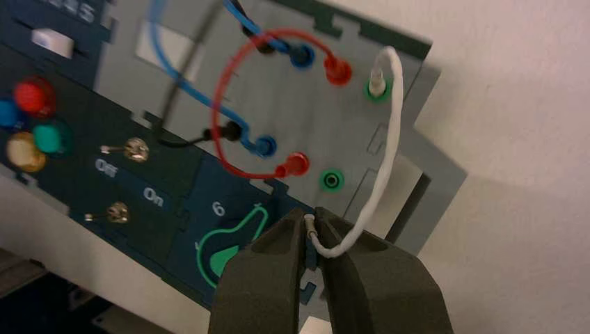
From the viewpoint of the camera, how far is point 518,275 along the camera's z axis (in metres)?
0.235

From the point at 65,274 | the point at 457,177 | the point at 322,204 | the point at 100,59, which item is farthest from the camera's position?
the point at 65,274

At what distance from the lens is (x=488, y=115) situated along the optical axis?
223 millimetres

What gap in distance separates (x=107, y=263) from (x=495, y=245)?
0.414 metres

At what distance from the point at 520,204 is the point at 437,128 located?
8.5cm

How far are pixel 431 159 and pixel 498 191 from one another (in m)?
0.115

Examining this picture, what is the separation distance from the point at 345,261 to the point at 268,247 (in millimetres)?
24

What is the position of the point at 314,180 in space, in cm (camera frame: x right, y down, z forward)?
(1.5, 0.7, 17.9)

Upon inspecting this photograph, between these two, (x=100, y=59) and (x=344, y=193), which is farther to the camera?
(x=100, y=59)

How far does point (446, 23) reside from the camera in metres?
0.220

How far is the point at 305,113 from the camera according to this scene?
0.569 feet

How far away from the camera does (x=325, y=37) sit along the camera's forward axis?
16.3 centimetres

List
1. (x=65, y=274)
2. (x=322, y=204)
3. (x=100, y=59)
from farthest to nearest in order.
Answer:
(x=65, y=274), (x=100, y=59), (x=322, y=204)

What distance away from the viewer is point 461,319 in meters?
0.253

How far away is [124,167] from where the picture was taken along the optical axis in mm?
219

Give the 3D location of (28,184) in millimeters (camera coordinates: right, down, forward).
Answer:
(-226, 14, 253)

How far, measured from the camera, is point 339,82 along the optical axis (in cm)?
16.3

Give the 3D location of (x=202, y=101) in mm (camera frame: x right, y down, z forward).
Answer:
(-57, -43, 191)

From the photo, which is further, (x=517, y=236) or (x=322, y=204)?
(x=517, y=236)

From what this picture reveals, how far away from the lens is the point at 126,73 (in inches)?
8.07

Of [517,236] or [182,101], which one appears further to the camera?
[517,236]

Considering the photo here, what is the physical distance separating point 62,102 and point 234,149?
0.149m

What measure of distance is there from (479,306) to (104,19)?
0.365m
